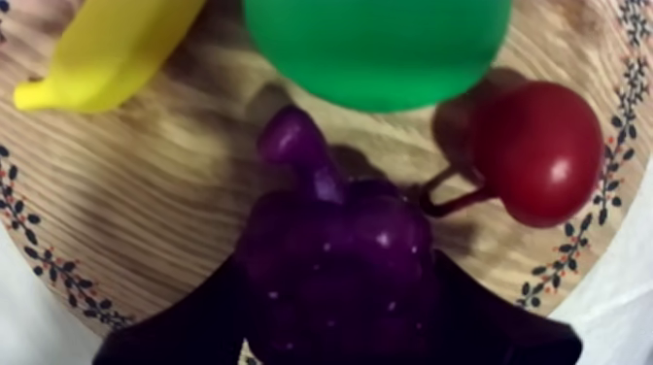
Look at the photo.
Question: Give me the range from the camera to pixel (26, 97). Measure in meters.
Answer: approximately 0.106 meters

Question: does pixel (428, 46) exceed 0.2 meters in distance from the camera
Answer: no

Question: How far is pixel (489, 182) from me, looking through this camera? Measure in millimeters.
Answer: approximately 113 millimeters

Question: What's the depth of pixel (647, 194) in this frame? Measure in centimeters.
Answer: approximately 15.7 centimeters

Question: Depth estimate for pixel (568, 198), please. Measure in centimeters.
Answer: approximately 9.9 centimeters

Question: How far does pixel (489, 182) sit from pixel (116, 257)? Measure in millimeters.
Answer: approximately 154 millimeters

